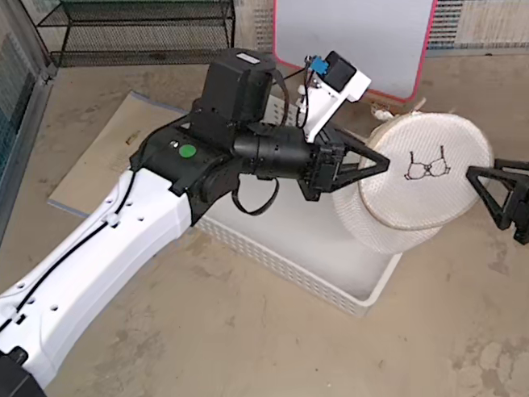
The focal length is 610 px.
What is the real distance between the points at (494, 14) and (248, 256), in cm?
67.6
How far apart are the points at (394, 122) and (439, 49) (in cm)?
63.2
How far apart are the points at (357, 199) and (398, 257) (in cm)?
20.1
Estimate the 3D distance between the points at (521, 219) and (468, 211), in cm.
9.5
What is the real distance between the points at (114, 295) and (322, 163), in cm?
23.1
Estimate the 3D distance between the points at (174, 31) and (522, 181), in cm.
78.9
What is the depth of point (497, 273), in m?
0.944
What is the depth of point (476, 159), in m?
0.715
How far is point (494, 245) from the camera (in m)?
0.967
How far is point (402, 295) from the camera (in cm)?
93.4
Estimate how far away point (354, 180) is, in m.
0.672
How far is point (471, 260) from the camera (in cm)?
95.7
